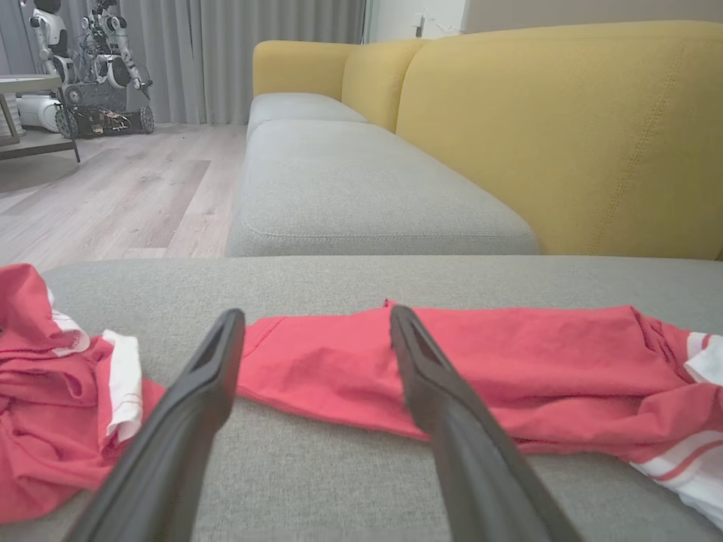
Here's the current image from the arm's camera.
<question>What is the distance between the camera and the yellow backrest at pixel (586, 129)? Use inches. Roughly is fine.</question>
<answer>26 inches</answer>
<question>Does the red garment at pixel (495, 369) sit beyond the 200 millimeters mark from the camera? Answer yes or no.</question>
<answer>Yes</answer>
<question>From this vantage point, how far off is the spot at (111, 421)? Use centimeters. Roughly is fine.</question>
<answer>17 centimeters</answer>
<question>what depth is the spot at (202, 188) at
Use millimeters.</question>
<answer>1742 millimeters</answer>
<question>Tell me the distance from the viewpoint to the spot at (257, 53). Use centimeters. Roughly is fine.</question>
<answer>251 centimeters</answer>
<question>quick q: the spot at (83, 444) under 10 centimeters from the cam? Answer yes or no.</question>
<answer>No</answer>
